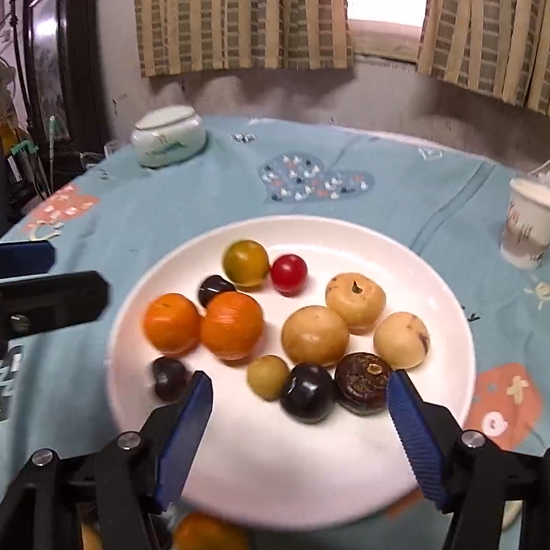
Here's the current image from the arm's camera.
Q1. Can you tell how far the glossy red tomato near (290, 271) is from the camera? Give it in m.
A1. ~0.254 metres

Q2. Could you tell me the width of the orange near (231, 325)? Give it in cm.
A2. ~4.0 centimetres

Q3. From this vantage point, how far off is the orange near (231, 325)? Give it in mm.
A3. ~199 millimetres

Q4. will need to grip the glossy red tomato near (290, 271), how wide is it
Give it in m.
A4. ~0.029 metres

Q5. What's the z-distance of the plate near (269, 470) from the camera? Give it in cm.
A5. ~16.8 centimetres

